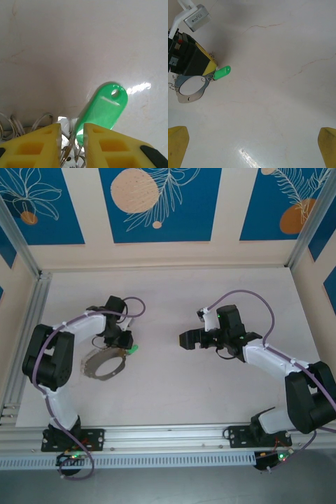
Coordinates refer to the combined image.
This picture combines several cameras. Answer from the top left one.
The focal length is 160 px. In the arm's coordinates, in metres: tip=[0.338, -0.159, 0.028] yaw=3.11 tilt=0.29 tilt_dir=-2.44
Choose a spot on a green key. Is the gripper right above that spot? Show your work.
Green key: pixel (103, 109)
Where the gripper would land: (69, 124)
Offset right in the picture ~ 0.021 m
Offset up in the picture ~ 0.011 m
Picture right, in the arm's axes = (cos(yaw), sin(yaw)) = (cos(3.11), sin(3.11)) = (-1.000, 0.032)
Picture up, in the arm's axes = (-sin(yaw), cos(yaw)) = (-0.032, -1.000)
Move = offset right * picture right + offset up * picture up = 0.021 * (-1.000, 0.032) + 0.011 * (-0.032, -1.000) = (-0.021, -0.010) m
New position = tip + move = (0.338, -0.159) + (-0.021, -0.010) = (0.317, -0.169) m
Distance to move = sqrt((-0.021)**2 + (-0.010)**2) = 0.023 m
Lined up (within 0.02 m)? 0.023 >= 0.02, so no
